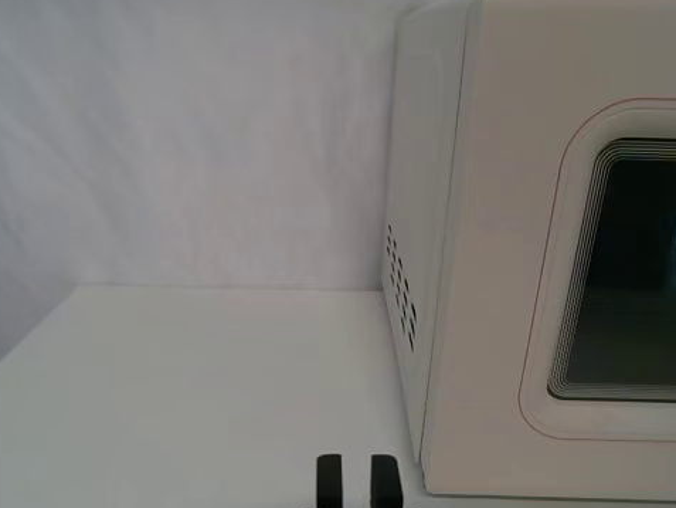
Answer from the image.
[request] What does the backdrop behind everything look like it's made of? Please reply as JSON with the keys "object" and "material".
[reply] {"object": "backdrop", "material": "fabric"}
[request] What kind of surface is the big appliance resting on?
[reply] A plain, smooth white surface
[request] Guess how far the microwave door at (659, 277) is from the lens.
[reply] 24.9 cm.
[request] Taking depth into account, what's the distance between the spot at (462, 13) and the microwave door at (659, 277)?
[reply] 14.2 cm.
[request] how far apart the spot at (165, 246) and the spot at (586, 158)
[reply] 42.1 cm.
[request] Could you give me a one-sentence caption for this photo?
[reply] A pale microwave with a dark window stands near a white backdrop, with two black gripper fingertips in front.
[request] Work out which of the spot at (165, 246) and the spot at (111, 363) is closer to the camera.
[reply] The spot at (111, 363).
